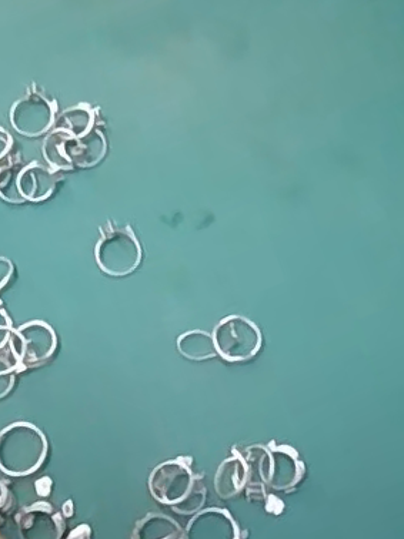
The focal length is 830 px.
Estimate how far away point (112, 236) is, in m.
0.36
